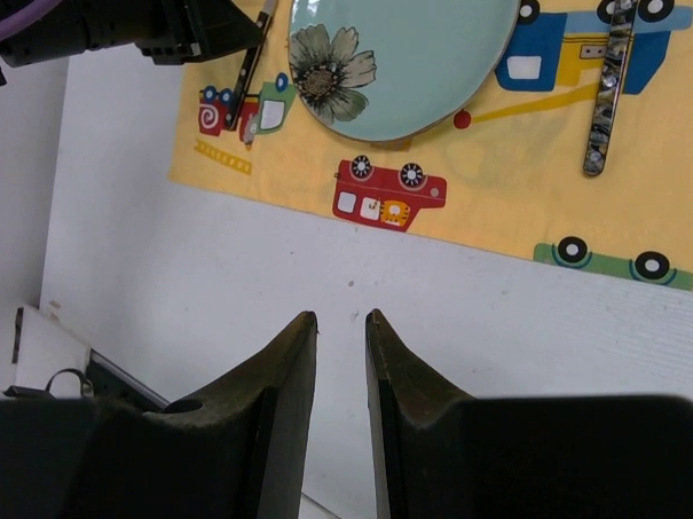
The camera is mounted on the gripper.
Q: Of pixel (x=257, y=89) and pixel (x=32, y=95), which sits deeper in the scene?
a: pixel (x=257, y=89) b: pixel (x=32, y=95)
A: b
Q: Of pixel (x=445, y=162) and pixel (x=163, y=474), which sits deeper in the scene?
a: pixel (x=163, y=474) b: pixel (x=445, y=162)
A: b
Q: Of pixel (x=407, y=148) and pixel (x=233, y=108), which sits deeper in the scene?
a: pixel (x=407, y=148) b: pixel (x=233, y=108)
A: b
